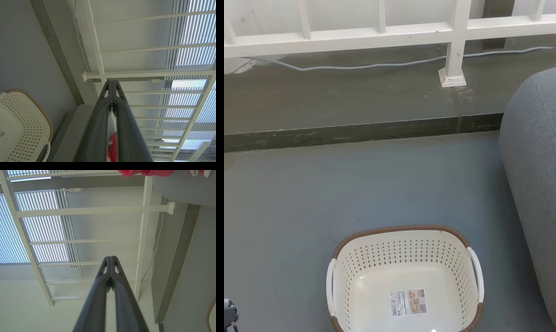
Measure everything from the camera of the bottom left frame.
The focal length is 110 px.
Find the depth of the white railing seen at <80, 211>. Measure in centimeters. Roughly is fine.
In this image, the depth of the white railing seen at <80, 211> is roughly 67 cm.
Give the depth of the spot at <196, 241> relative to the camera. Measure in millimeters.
Measured from the camera, the spot at <196, 241> is 556 mm away.
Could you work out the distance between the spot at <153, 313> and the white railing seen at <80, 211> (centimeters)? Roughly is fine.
Measured point to point, the spot at <153, 313> and the white railing seen at <80, 211> are 109 cm apart.
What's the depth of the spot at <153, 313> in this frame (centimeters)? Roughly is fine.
The distance between the lens and the spot at <153, 313> is 103 cm.
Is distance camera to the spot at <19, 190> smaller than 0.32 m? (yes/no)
No.
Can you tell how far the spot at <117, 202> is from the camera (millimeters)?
From where the picture was taken, the spot at <117, 202> is about 766 mm away.
